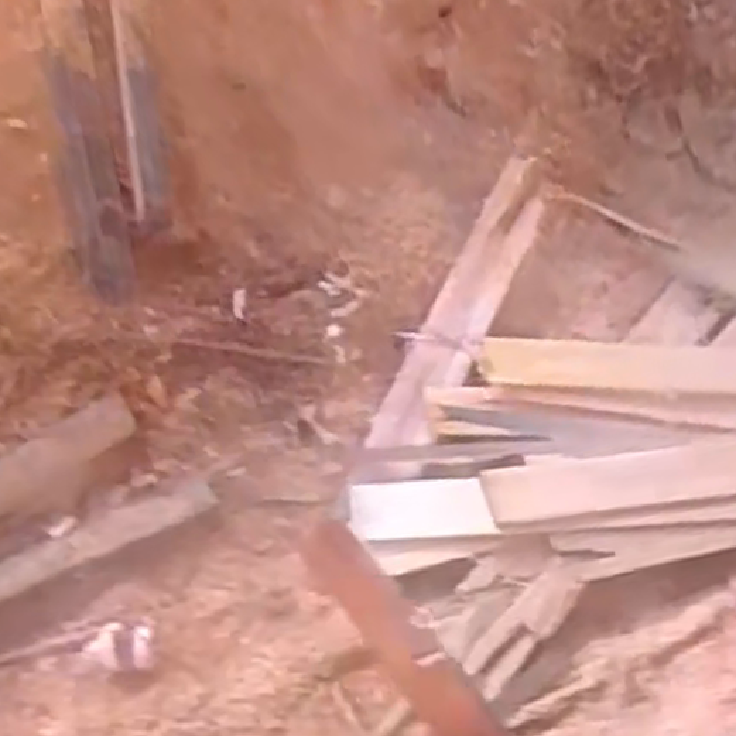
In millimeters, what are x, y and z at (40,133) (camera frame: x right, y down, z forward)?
(-556, -398, 1765)

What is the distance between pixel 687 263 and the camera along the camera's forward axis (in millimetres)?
1989

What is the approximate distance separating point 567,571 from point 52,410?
805mm

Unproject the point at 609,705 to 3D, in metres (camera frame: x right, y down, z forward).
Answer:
(0.314, 0.443, 1.476)

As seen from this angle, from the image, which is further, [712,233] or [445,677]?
[712,233]

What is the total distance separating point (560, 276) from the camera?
189.9 cm

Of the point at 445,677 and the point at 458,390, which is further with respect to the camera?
the point at 458,390

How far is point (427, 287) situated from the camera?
6.091ft

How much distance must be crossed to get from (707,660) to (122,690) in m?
0.787

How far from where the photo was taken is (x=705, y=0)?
214.6cm

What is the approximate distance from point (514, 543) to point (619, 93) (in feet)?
3.107

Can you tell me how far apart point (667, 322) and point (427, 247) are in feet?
1.414

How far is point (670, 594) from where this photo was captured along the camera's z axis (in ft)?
5.149

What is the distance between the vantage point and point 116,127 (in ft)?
5.874

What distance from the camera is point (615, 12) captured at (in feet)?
6.840

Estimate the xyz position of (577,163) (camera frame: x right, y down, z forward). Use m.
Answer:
(0.380, -0.379, 2.012)

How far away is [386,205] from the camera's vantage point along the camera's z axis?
188.4 cm

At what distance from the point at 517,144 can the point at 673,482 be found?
2.235ft

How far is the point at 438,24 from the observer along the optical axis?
193.6 cm

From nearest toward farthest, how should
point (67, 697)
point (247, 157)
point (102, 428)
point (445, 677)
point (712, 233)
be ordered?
point (445, 677)
point (67, 697)
point (102, 428)
point (247, 157)
point (712, 233)

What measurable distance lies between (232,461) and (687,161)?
3.458ft

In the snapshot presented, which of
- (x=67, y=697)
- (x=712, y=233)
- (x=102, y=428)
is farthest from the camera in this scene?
(x=712, y=233)

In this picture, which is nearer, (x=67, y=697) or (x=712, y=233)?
(x=67, y=697)
